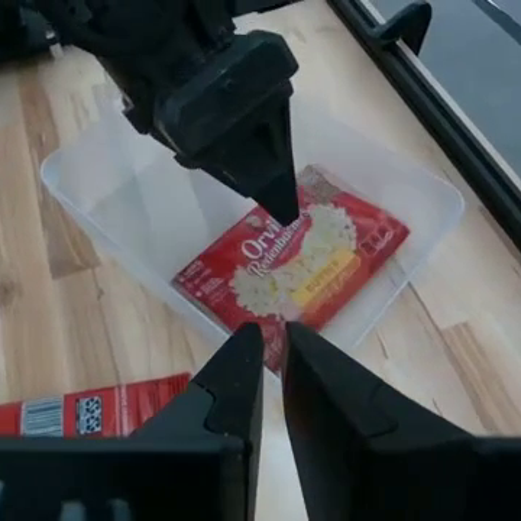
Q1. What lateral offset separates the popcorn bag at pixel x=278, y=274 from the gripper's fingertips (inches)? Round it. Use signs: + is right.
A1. 1

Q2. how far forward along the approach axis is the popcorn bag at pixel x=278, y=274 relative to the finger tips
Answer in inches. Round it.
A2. 8

